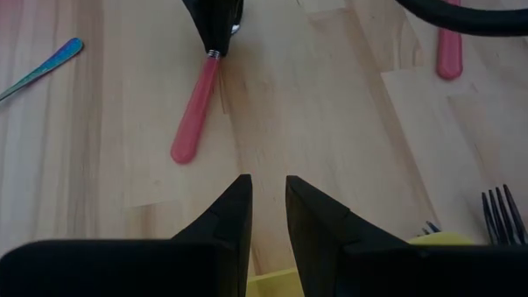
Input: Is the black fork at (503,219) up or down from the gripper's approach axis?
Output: Down
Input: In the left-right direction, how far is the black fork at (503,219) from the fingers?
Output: Right by 17.2 cm
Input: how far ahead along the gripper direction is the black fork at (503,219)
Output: 7.5 cm
